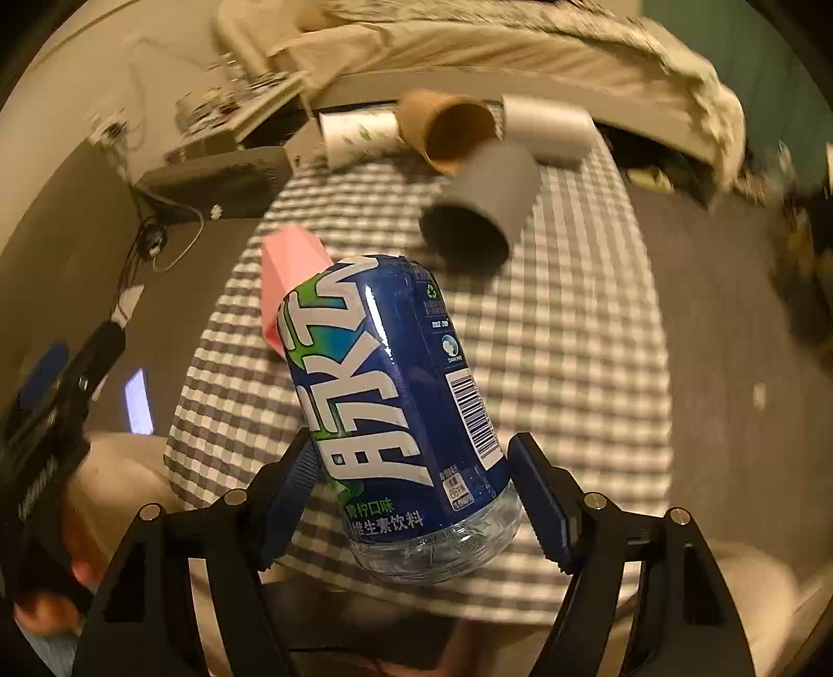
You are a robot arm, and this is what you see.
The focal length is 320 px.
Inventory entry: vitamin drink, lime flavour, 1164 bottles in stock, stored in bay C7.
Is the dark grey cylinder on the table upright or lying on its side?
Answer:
Lying on its side
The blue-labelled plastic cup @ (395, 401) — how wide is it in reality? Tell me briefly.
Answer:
About 5.7 cm across.
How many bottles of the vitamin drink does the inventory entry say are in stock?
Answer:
The entry says there are 1164 bottles in stock.
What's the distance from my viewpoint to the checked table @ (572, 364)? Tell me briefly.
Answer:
The checked table @ (572, 364) sits about 20.2 cm away.
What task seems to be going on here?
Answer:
A gripper is handling a drink bottle over a table with a checked cloth.
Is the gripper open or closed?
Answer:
Partly open, around a bottle
